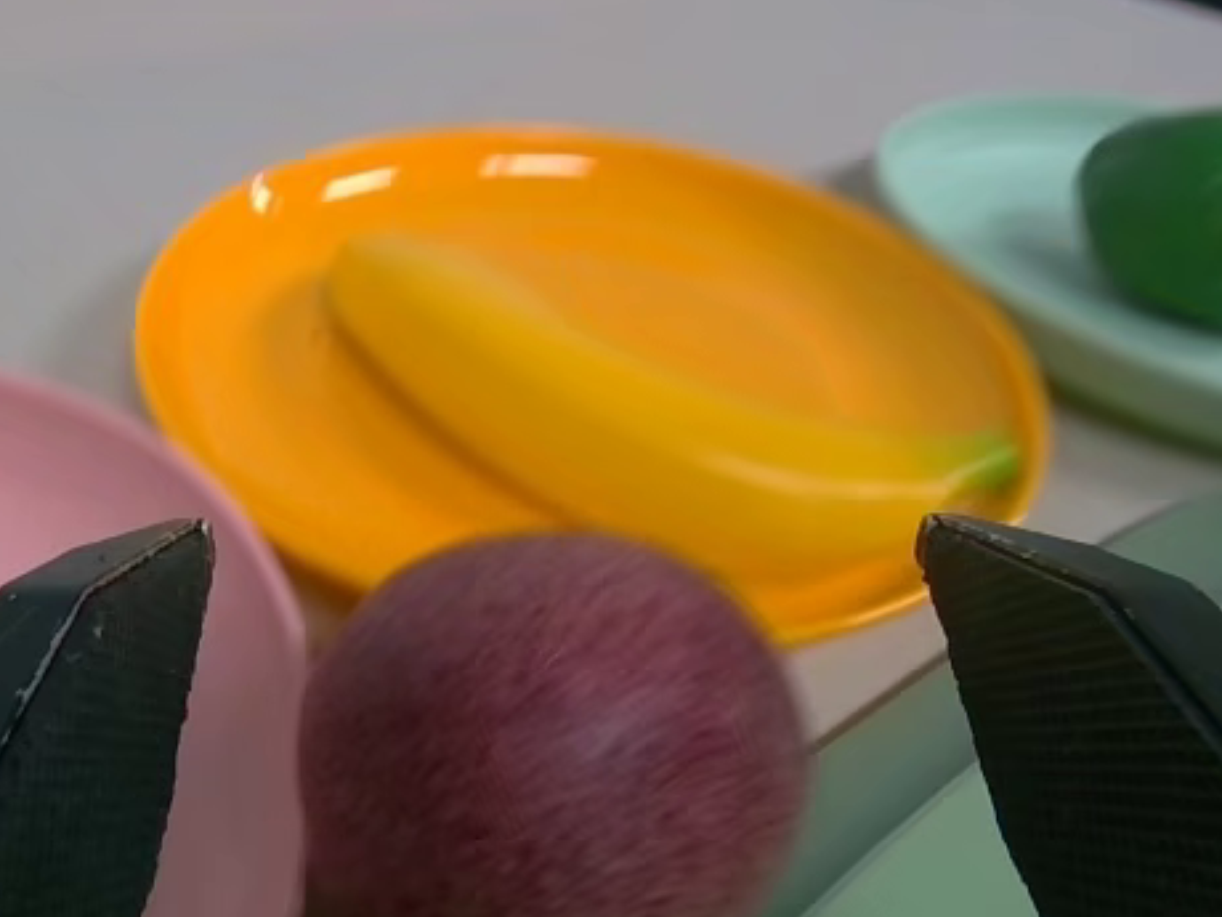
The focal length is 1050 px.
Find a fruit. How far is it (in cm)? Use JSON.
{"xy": [556, 750], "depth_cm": 11.1}
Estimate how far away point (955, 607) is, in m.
0.10
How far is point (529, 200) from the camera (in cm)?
31.7
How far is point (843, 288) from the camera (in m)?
0.28
